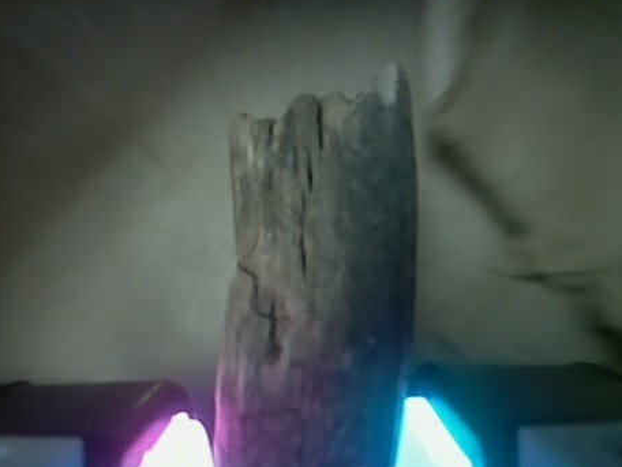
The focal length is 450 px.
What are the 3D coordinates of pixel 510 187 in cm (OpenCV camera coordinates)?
(4.4, -1.0, 10.1)

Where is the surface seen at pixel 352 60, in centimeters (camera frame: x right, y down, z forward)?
(1.0, -4.0, 10.6)

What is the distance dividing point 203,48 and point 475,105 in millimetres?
65

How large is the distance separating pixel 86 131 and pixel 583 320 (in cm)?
12.2

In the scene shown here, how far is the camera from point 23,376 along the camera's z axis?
3.82 inches

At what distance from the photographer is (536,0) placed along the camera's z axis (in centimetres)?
10.3

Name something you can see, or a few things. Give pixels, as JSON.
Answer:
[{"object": "wood chip", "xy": [315, 354]}]

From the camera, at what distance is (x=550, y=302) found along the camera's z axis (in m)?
0.099

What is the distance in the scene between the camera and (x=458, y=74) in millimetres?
103

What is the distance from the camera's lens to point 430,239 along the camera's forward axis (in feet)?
0.333

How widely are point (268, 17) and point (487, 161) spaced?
6.1cm

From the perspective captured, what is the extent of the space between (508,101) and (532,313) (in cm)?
4.7

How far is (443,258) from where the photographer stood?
10.1cm

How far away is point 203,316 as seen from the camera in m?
0.100

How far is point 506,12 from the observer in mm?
103
